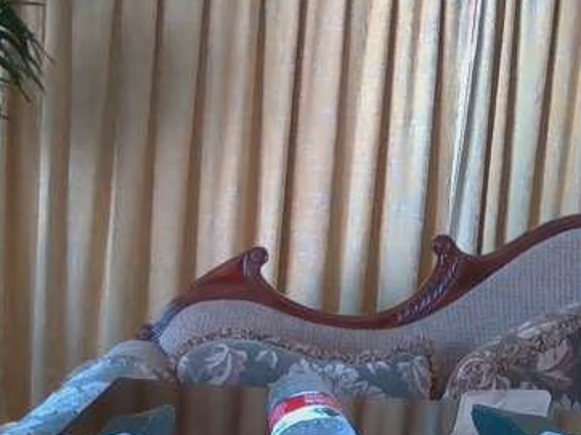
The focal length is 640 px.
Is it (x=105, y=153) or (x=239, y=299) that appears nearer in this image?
(x=239, y=299)

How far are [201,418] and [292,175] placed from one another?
6.146ft

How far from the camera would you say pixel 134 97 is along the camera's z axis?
2427 mm

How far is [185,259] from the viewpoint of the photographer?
2.454m

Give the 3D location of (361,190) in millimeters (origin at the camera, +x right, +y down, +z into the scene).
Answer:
(271, -99, 2420)

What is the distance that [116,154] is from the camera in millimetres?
2434

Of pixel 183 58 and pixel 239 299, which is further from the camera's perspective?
pixel 183 58

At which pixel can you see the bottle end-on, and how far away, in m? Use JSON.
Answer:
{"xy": [312, 422], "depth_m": 0.475}

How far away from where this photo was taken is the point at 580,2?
2465mm

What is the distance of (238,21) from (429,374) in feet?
4.881

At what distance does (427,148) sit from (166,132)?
3.247 ft

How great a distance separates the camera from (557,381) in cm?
158.9

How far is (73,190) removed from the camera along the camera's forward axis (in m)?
2.429

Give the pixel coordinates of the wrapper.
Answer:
[472, 432]

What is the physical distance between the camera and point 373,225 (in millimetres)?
2437

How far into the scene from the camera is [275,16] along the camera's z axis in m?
2.424

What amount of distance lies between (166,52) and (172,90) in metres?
0.143

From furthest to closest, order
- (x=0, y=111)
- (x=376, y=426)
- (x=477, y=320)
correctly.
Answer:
(x=0, y=111)
(x=477, y=320)
(x=376, y=426)

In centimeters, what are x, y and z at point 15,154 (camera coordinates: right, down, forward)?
(-104.6, -23.4, 242.5)
